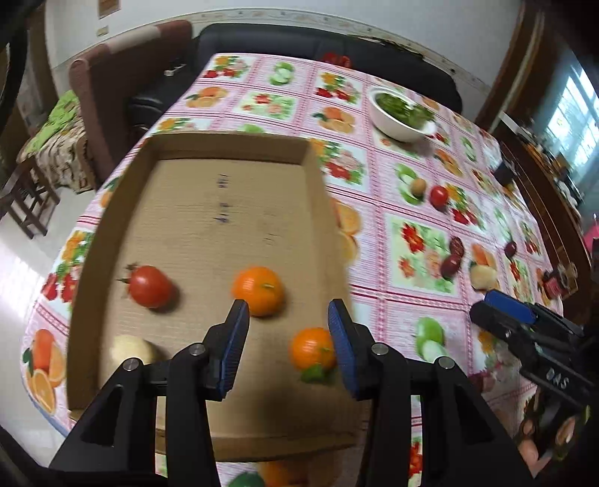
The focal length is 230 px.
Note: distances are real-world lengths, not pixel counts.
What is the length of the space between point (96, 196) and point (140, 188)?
0.252 ft

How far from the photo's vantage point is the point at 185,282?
176mm

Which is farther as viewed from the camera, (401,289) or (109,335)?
(401,289)

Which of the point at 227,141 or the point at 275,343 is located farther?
the point at 227,141

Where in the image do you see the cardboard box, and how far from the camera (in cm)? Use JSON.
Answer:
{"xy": [112, 210], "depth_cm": 17.1}

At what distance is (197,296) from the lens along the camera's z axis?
0.171m

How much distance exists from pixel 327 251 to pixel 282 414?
137 mm

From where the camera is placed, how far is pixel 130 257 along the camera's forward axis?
178mm

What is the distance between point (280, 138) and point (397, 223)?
17.0 cm

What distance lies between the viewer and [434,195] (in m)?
0.272

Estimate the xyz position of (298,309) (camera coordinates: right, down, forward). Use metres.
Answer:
(0.009, 0.051, 0.181)

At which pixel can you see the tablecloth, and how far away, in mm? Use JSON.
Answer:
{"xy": [386, 300], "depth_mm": 201}

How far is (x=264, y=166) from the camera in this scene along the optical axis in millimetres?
266

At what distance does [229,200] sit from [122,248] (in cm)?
12.1

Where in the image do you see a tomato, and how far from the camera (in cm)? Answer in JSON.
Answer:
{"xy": [150, 287], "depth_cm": 14.2}

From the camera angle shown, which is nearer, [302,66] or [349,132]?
[349,132]

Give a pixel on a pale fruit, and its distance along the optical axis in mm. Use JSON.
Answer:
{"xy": [133, 350], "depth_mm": 116}

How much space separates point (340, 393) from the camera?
142mm

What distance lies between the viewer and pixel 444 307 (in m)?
0.202

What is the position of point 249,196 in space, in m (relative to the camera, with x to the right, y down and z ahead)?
(-0.040, -0.051, 0.236)

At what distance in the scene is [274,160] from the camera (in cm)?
27.3
